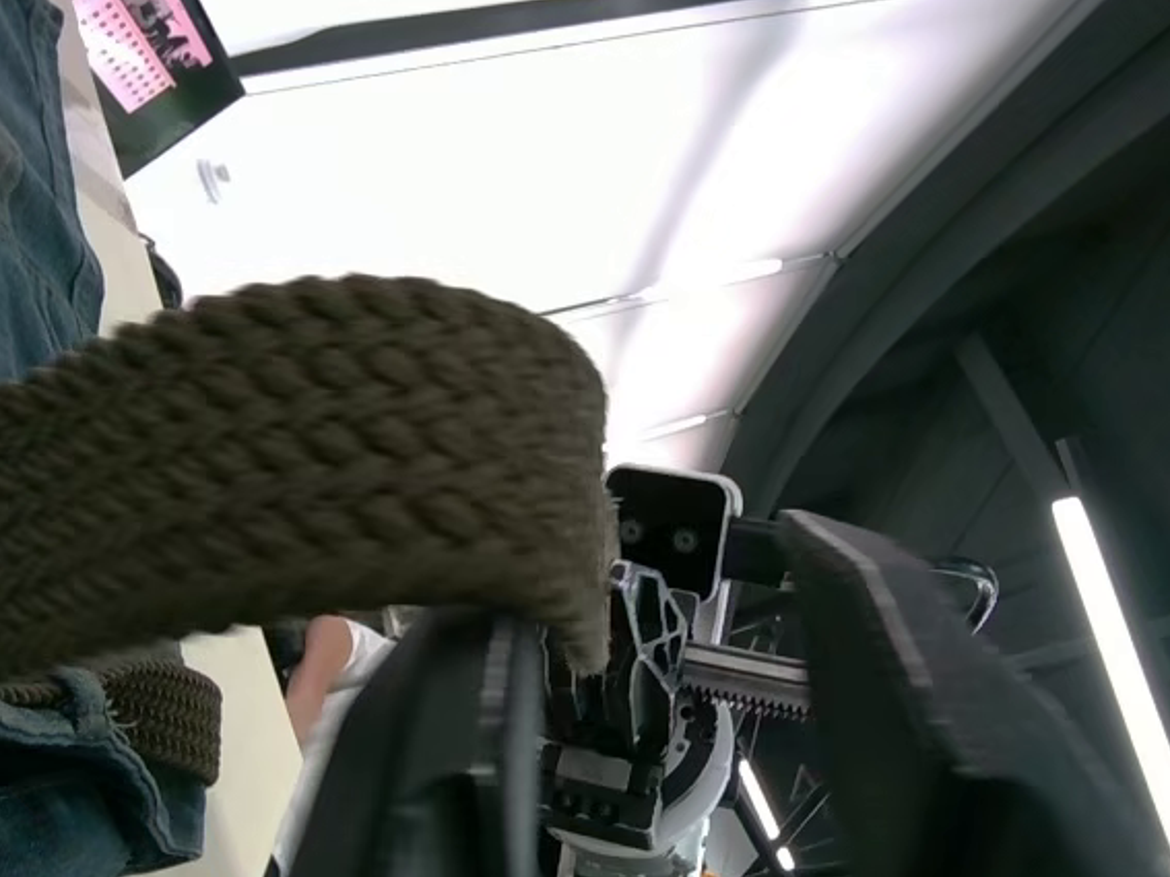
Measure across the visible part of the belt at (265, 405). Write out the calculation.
True size: about 3.2 cm
Opposite edges: (258, 286), (278, 617)
Size in the image = sqrt((278 - 258)^2 + (617 - 286)^2) = 332 px
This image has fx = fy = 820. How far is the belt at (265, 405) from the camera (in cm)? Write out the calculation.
Depth = focal length * true size / size in the image = 820 * 3.2 / 332 = 7.9 cm
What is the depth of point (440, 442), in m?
0.074
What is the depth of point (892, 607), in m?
0.072
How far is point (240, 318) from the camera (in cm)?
7.8
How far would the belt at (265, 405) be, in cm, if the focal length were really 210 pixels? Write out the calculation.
Depth = focal length * true size / size in the image = 210 * 3.2 / 332 = 2.0 cm
